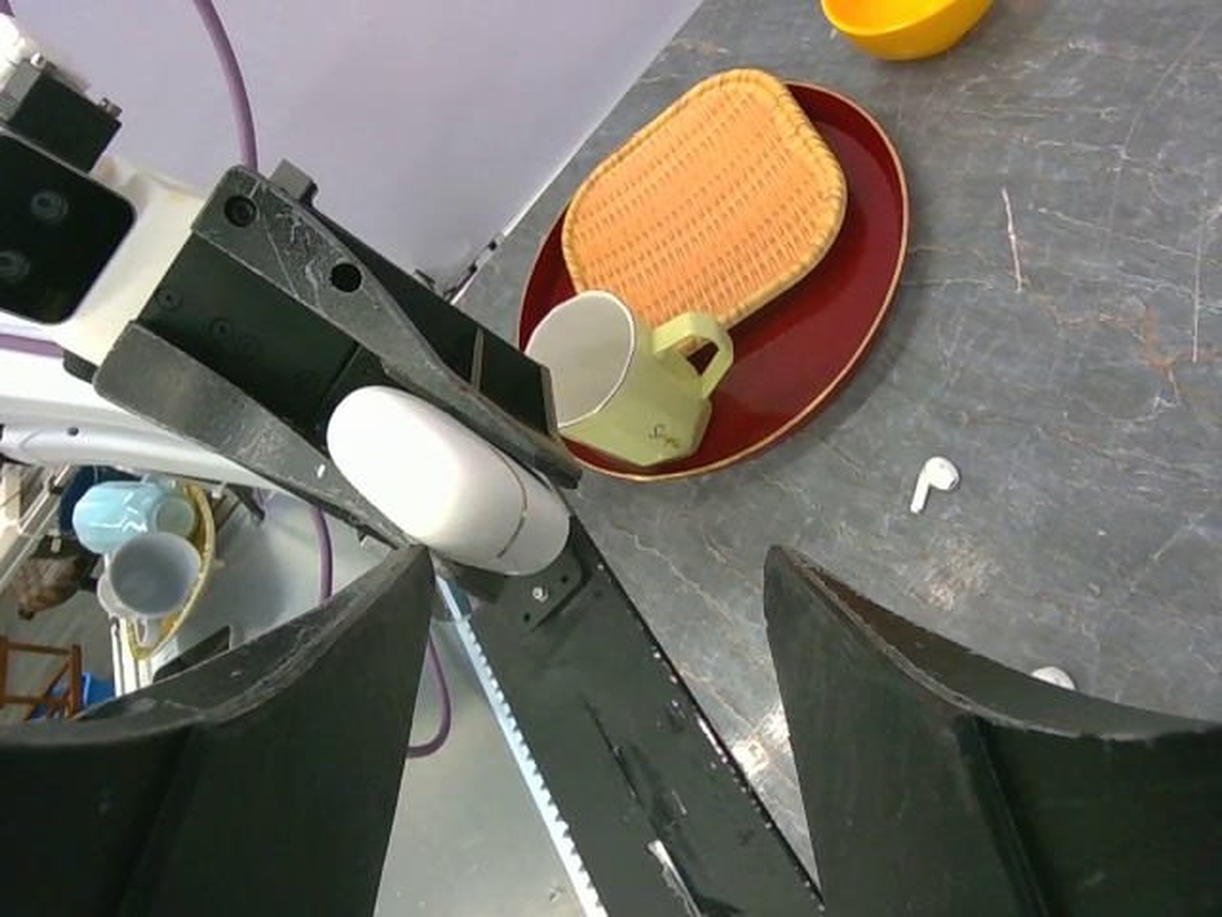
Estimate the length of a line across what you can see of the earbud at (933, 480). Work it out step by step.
Physical size ≈ 2.9 cm
Edges: (911, 503), (952, 462)
Apparent size = sqrt((952 - 911)^2 + (503 - 462)^2) = 58 px
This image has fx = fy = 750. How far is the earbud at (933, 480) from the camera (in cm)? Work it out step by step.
Distance from the camera = focal length * physical size / apparent size = 750 * 2.9 / 58 = 37.5 cm
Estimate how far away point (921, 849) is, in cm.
7.6
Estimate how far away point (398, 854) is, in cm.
53.2
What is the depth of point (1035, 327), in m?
0.394
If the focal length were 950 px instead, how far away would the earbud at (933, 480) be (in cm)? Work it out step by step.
Distance from the camera = focal length * physical size / apparent size = 950 * 2.9 / 58 = 47.5 cm
